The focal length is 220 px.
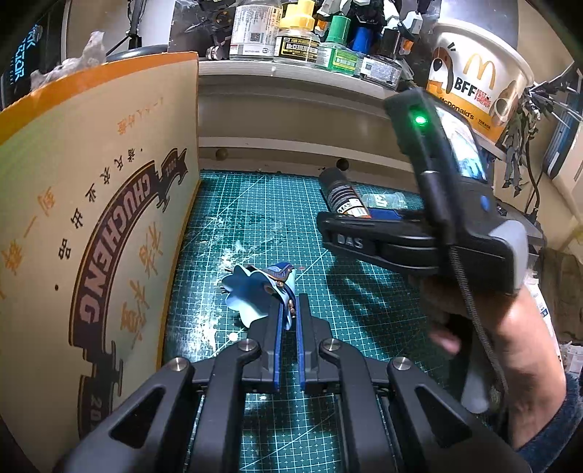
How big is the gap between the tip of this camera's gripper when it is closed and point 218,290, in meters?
0.065

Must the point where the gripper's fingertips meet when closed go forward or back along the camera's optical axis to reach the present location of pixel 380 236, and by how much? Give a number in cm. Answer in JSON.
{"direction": "back", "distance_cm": 2.5}

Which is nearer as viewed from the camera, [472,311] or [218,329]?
[472,311]

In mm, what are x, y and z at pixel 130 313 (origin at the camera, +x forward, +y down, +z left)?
(95, 38, 87)

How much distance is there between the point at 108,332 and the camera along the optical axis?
0.232 ft

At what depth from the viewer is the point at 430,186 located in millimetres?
82

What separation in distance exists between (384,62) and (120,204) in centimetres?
26.5

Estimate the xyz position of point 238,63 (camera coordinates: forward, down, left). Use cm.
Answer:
(16.2, -17.5, 5.1)

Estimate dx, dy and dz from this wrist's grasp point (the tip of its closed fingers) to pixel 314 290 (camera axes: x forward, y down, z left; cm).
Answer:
(4.8, 0.2, -1.9)

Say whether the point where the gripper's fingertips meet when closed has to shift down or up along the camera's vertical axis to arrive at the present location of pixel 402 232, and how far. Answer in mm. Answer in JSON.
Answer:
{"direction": "up", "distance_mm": 40}

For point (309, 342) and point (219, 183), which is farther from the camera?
point (219, 183)

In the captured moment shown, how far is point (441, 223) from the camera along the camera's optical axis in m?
0.079

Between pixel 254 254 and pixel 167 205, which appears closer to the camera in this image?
pixel 167 205

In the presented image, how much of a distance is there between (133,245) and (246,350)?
8.6 centimetres

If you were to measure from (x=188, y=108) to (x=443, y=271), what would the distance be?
229 millimetres

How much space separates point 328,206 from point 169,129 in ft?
0.605

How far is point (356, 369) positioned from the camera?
64 mm

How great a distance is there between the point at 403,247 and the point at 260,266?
0.394ft

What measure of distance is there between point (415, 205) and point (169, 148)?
1.040 ft

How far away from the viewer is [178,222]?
18.4cm

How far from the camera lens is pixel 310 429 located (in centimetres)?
10.6

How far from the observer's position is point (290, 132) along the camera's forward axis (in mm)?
314

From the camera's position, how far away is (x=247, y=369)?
0.070 meters

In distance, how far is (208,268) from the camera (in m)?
0.175

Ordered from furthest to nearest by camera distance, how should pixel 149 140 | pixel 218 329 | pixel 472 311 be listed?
pixel 218 329 → pixel 149 140 → pixel 472 311

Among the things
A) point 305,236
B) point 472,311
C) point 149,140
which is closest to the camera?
point 472,311

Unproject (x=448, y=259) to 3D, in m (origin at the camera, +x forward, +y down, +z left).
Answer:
(0.079, 0.007, -0.067)
